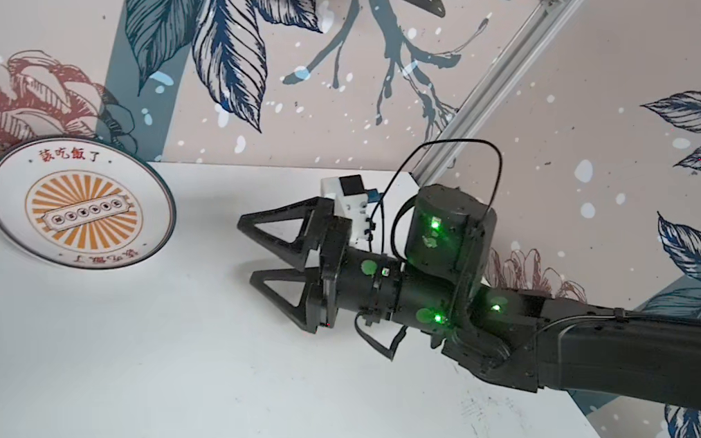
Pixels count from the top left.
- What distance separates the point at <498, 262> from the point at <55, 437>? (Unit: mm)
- 764 mm
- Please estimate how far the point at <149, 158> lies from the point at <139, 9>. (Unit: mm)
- 191 mm
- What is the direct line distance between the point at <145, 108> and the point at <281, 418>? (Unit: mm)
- 373 mm
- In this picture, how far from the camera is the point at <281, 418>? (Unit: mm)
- 463 mm
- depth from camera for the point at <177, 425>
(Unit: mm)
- 404 mm
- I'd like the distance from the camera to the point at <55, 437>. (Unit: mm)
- 347 mm
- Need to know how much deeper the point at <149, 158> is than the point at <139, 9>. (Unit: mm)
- 133 mm
